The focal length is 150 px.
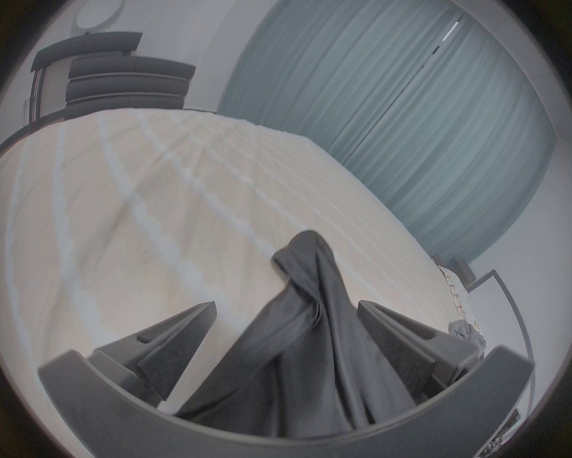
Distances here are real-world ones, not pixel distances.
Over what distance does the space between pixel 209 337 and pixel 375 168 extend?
1399 millimetres

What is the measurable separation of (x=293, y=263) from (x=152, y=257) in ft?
0.411

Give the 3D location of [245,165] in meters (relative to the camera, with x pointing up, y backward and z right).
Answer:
(0.110, -0.252, -0.070)

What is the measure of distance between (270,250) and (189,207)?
3.69 inches

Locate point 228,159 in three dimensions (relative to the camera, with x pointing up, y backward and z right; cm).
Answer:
(11.7, -23.7, -9.6)

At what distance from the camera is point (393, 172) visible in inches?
40.93

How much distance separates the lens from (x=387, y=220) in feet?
2.096

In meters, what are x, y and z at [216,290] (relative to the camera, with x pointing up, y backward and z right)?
(-0.046, -0.105, -0.051)

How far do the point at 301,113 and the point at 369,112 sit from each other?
0.580 meters

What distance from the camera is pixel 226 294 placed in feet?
0.350

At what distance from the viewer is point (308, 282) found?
0.146m

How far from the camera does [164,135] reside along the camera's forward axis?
18.7 cm

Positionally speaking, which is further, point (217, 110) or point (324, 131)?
point (217, 110)

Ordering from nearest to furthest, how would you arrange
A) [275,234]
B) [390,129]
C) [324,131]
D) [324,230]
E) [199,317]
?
[199,317] → [275,234] → [324,230] → [390,129] → [324,131]

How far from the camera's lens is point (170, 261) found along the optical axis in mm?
98

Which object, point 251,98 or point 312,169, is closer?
point 312,169

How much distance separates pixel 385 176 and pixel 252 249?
1339 millimetres

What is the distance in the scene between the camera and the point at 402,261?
1.272ft

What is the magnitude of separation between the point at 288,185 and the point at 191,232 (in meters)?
0.201

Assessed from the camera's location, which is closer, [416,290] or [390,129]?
[416,290]

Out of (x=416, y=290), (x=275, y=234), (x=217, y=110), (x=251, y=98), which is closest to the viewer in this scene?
(x=275, y=234)

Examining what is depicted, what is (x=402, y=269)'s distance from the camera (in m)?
0.345

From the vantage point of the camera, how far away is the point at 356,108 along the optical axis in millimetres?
964
